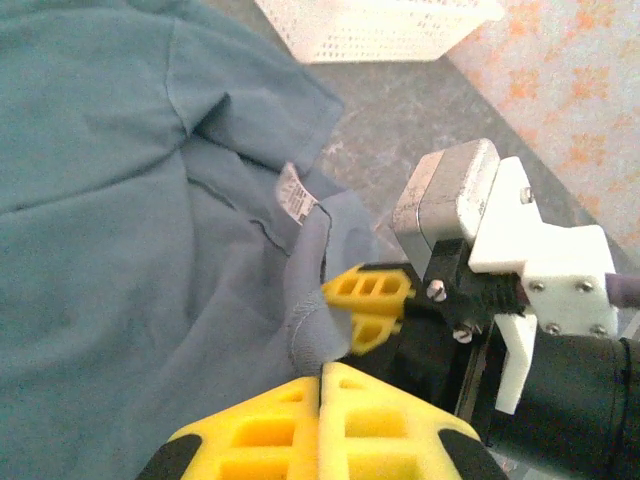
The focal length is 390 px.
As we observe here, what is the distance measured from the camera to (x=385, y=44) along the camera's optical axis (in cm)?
49.4

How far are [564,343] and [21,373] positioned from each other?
0.249 metres

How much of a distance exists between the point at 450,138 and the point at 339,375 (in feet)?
1.616

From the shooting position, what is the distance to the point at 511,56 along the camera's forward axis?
2.070 ft

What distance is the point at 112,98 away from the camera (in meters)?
0.330

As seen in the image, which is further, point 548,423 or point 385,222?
point 385,222

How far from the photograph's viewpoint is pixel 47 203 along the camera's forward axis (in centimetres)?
26.2

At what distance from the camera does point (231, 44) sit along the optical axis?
0.413m

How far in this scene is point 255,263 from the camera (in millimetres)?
299

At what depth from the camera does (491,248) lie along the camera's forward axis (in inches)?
4.04

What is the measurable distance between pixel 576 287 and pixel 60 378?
23.8cm

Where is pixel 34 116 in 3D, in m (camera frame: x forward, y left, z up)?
(0.295, 0.212, 0.094)

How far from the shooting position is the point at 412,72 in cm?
57.0

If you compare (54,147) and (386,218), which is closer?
(54,147)

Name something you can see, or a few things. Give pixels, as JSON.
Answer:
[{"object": "small label", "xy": [297, 194]}]

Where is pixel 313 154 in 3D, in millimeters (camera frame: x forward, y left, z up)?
(395, 2, 87)

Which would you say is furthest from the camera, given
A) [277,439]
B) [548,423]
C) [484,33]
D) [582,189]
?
[484,33]

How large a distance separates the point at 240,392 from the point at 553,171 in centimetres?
62.5
